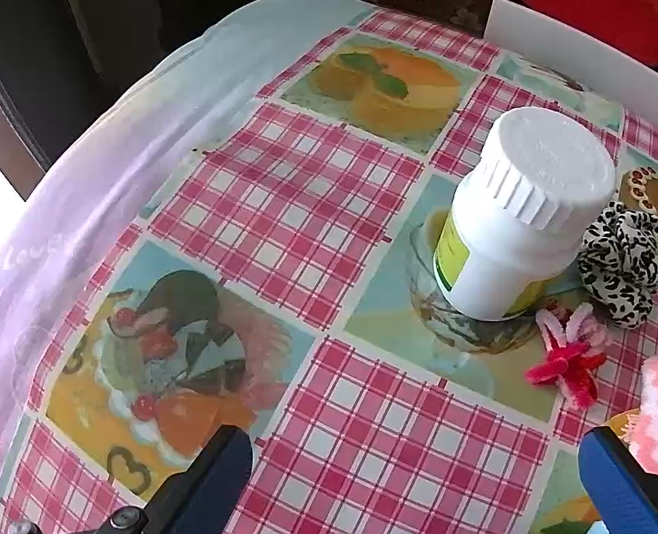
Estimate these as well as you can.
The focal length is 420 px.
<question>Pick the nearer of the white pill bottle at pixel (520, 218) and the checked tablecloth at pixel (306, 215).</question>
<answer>the white pill bottle</answer>
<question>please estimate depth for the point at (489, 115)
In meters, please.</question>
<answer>approx. 0.273 meters</answer>
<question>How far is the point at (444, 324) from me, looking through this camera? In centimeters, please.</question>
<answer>approx. 20.3 centimeters</answer>
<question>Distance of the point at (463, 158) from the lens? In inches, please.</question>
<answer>approx. 10.0 inches</answer>
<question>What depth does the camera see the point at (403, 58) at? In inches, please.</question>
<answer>approx. 12.0 inches</answer>
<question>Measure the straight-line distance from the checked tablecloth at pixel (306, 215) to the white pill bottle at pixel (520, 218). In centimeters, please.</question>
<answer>approx. 12.8 centimeters</answer>
